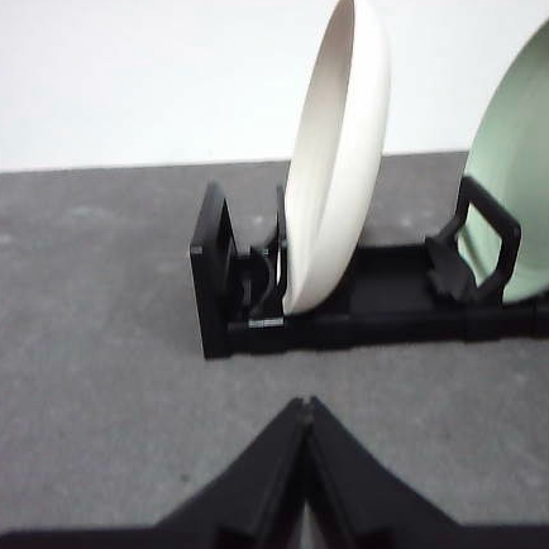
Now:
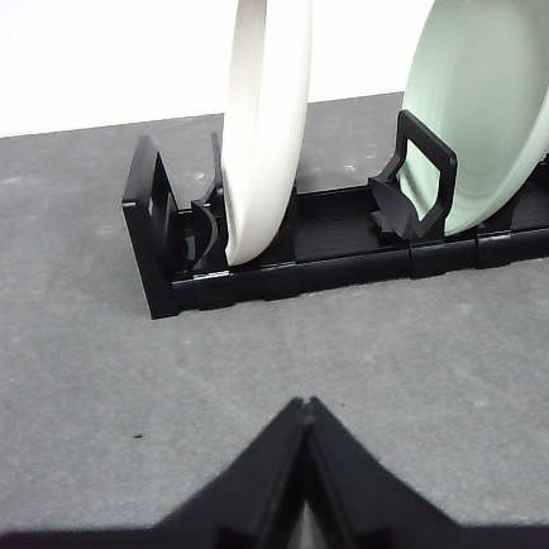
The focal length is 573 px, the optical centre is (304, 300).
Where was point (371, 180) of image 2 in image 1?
[428, 239]
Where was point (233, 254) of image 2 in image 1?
[291, 304]
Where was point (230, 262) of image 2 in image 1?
[287, 311]
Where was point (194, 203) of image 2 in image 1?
[253, 247]
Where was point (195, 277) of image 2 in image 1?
[250, 322]
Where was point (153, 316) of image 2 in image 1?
[206, 357]
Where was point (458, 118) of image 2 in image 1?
[522, 187]
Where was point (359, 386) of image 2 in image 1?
[408, 450]
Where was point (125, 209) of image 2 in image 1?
[193, 252]
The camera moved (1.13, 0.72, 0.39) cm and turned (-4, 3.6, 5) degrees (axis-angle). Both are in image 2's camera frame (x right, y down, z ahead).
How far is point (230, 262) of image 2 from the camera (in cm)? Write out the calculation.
Same point in image 1: (287, 311)
Lens distortion: small
Without the rotation = (287, 311) rotated by (4, -3.6, -5) degrees = (250, 274)
Shift in x = 250 - 230 = 20 px
Pixels from centre = 250 - 304 = -54 px
Depth = (focal length × move right - pixels from centre × move ahead) / shift = (573 × 1.13 - (-54) × 0.39) / 20 = (647.49 - (-21.06)) / 20 = 668.55 / 20 = 33.4 cm
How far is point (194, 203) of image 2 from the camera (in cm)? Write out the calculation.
Same point in image 1: (253, 247)
Lens distortion: small
Without the rotation = (253, 247) rotated by (4, -3.6, -5) degrees = (210, 212)
Shift in x = 210 - 194 = 16 px
Pixels from centre = 210 - 304 = -94 px
Depth = (focal length × move right - pixels from centre × move ahead) / shift = (573 × 1.13 - (-94) × 0.39) / 16 = (647.49 - (-36.66)) / 16 = 684.15 / 16 = 42.8 cm
